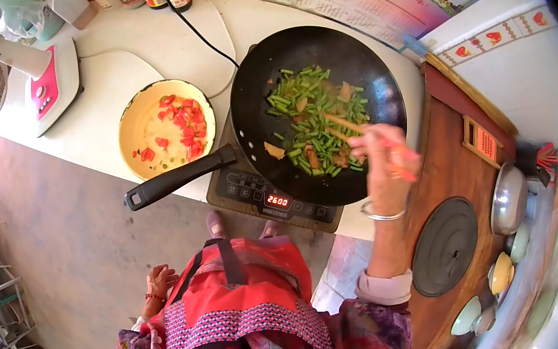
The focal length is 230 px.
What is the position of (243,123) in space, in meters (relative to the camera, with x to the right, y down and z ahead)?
(-0.057, -0.082, 0.354)

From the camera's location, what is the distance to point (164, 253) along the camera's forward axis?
109.3 centimetres

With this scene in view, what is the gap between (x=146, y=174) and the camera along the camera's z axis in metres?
0.453

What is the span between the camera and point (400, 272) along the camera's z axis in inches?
10.45

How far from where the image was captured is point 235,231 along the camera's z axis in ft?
3.787

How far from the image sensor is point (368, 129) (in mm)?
252

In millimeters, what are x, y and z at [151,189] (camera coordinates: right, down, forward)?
(-175, 20, 275)

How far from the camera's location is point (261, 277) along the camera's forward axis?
1.207 feet

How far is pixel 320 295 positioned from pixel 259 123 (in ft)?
3.529

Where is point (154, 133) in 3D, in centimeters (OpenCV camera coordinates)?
(-28.0, -9.8, 44.9)

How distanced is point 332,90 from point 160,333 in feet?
1.645

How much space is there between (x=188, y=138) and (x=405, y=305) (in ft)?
1.702

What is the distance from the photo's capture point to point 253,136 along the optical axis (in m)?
0.375

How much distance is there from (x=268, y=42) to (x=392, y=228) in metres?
0.356

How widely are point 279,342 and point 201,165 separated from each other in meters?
0.252

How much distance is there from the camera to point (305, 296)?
1.297ft

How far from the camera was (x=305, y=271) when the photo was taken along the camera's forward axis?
544 mm
